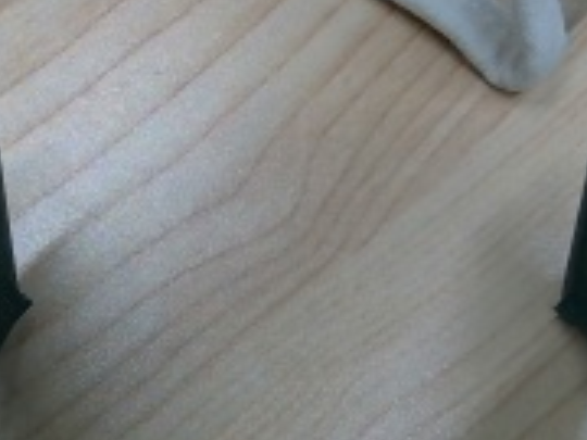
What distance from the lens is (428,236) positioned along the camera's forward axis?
0.364 feet

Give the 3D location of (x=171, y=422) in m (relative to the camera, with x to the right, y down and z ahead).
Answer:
(-0.017, 0.028, 0.097)

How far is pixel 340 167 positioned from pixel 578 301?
0.040 m

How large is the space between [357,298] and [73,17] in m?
0.070

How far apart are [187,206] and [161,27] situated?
0.117 feet

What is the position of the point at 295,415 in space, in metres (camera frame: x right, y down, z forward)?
(0.000, 0.027, 0.099)

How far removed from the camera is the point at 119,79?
0.119 metres

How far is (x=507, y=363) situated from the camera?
0.104m

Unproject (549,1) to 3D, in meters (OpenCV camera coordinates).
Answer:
(0.042, -0.036, 0.119)

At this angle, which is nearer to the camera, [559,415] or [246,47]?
[559,415]

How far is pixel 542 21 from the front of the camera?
0.120m

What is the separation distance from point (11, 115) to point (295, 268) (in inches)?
2.12

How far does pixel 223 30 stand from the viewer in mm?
125

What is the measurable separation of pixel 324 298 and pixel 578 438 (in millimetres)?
40

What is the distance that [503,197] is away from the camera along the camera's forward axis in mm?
115

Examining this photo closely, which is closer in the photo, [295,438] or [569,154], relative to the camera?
[295,438]

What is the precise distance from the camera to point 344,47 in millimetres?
125

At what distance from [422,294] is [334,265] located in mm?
14

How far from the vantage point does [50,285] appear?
0.104 meters

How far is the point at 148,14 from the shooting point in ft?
0.410
